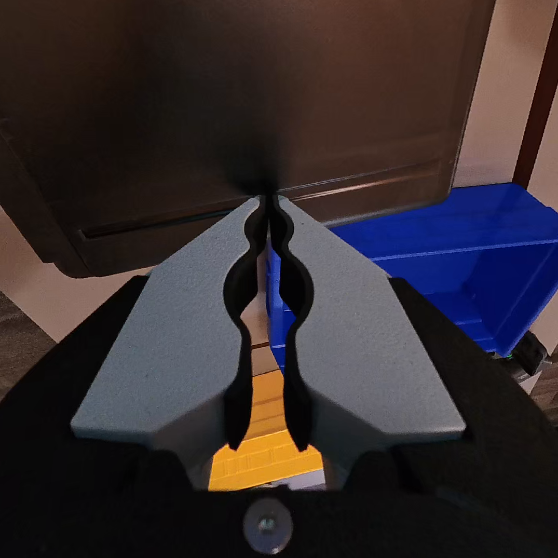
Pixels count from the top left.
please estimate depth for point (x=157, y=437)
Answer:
The range from the camera to point (x=157, y=437) is 6.6cm.
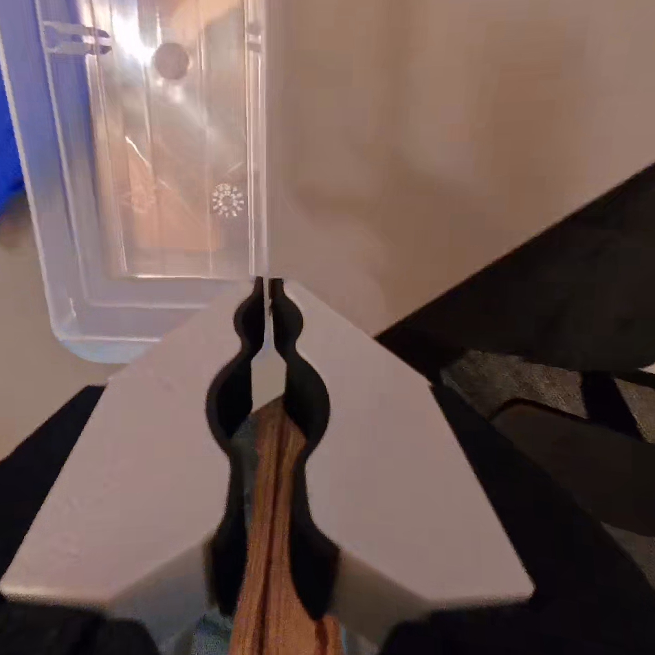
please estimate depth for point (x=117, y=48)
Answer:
The range from the camera to point (x=117, y=48) is 15.6cm.
